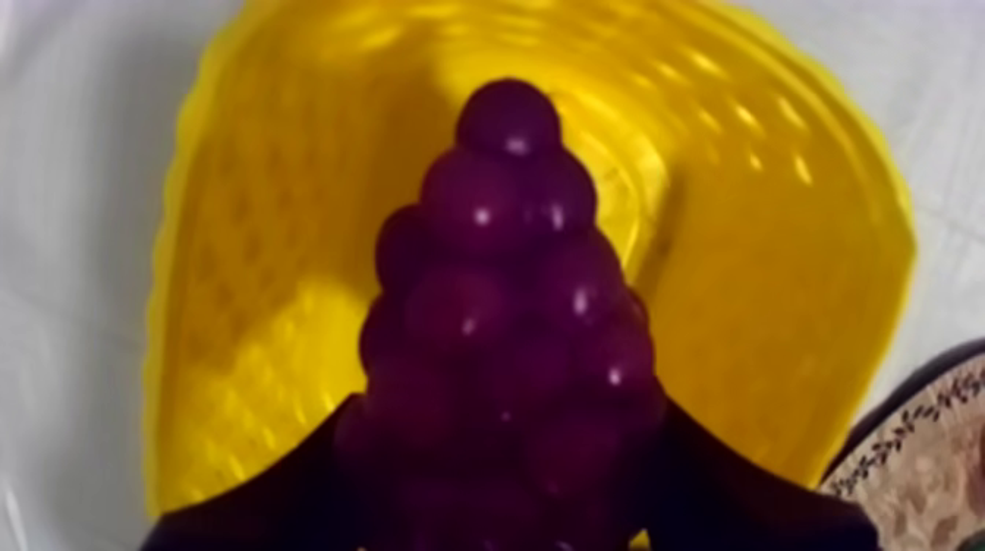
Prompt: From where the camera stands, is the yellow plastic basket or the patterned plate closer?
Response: The yellow plastic basket, by the look of it.

